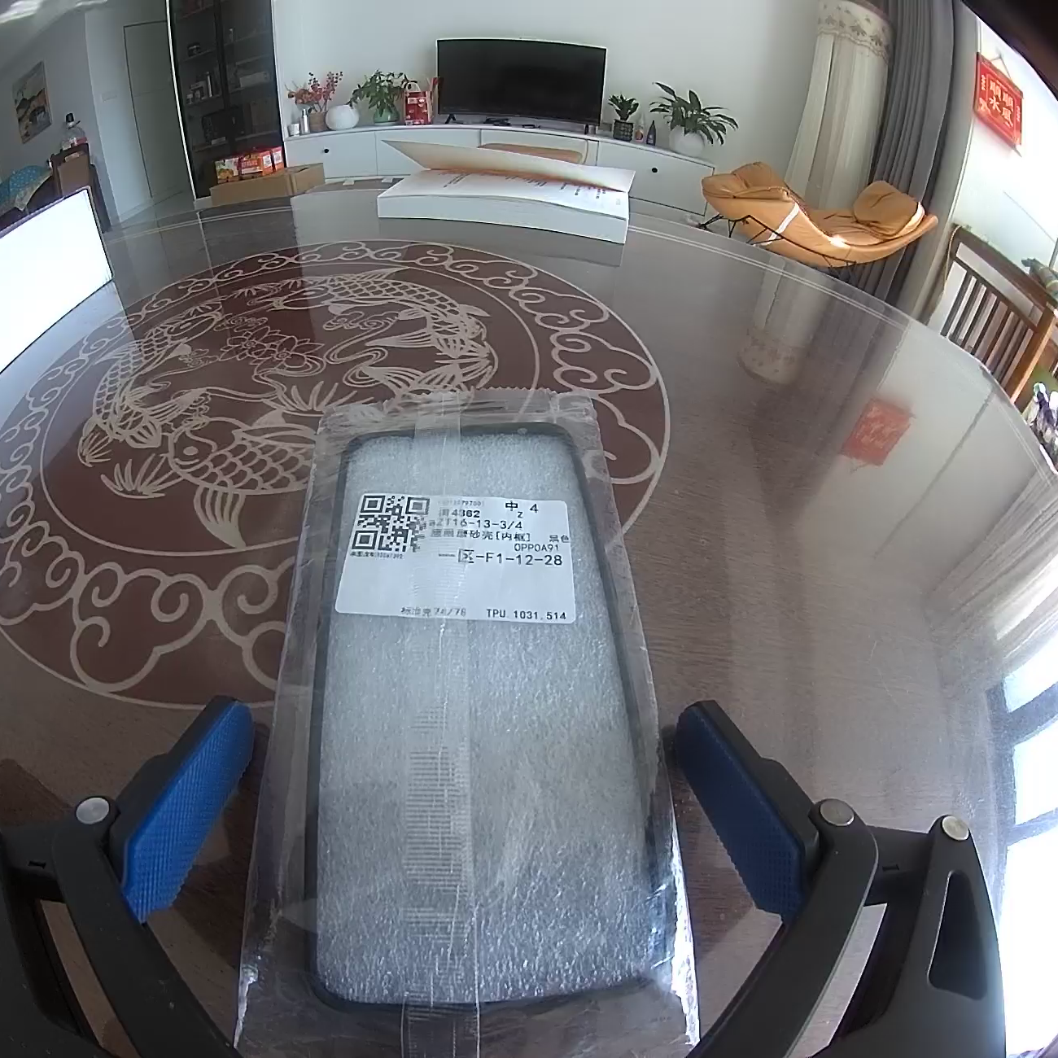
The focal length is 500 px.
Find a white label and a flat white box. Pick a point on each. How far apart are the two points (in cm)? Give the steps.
White label: pixel (453, 577), depth ≈ 12.4 cm
Flat white box: pixel (505, 199), depth ≈ 31.7 cm
Gap in the image plane ≈ 28.7 cm
Depth gap = 31.7 − 12.4 = 19.3 cm
Distance = √(gap in the image plane² + depth gap²) = √(28.7² + 19.3²) = 34.6 cm
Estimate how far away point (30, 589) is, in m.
0.134
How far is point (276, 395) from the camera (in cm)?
19.1
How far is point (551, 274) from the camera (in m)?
0.268
